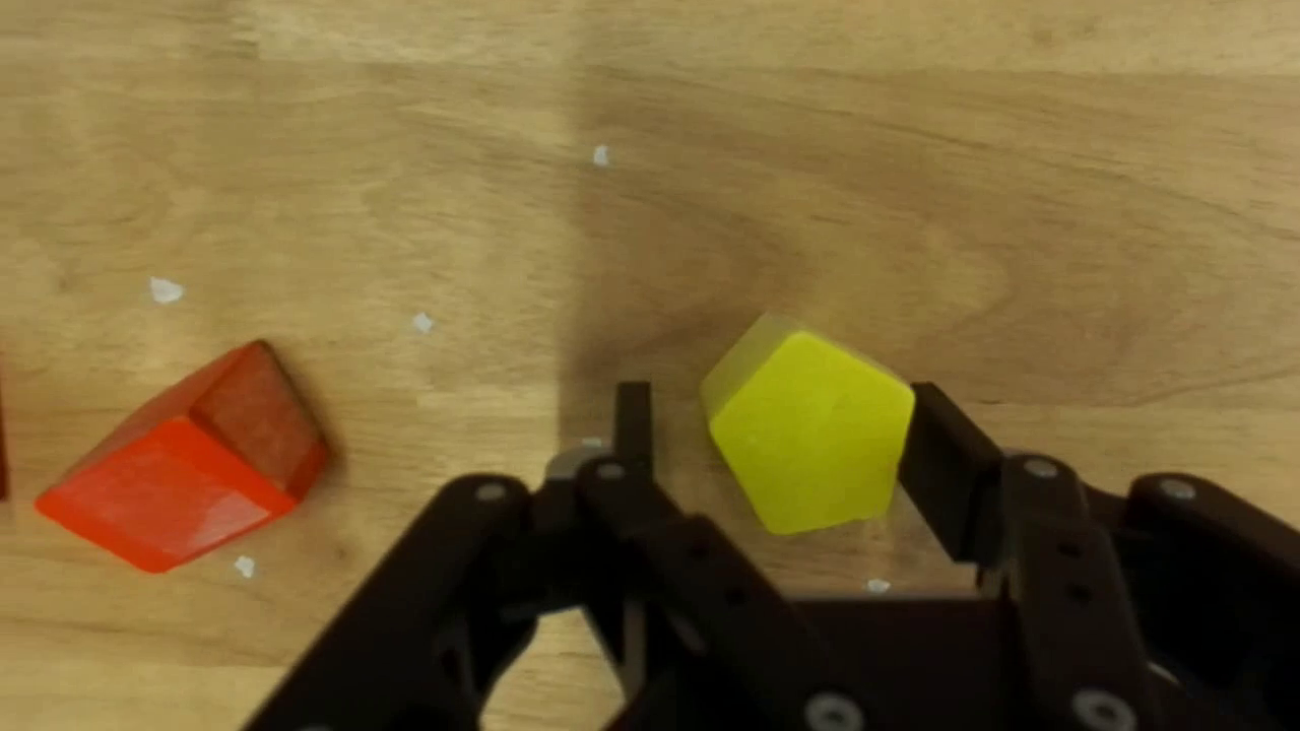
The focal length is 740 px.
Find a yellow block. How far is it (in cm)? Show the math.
Location: (813, 438)
Edge pixels: (758, 519), (842, 348)
Apparent size = √((842 - 758)² + (519 - 348)²) = 191 px
Actual size ≈ 4.0 cm
Depth = focal length · actual size / apparent size = 740 · 4.0 / 191 = 15.5 cm
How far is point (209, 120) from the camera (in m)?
0.18
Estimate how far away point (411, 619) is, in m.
0.09
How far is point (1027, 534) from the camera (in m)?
0.10
